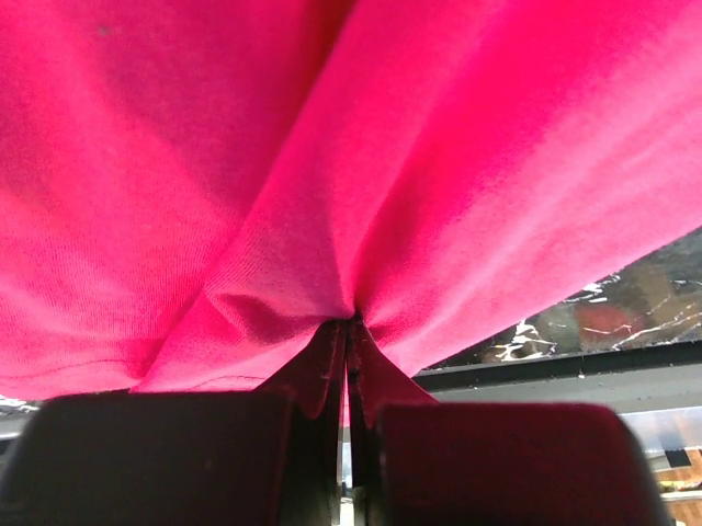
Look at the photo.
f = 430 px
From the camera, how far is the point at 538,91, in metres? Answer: About 0.083 m.
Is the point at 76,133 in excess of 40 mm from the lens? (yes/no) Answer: Yes.
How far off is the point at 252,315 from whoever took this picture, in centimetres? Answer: About 12.8 cm.
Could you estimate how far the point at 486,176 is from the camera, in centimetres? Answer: About 9.6 cm.
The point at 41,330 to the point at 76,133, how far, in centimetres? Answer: About 8.0 cm.
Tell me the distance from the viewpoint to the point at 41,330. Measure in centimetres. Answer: About 13.4 cm.
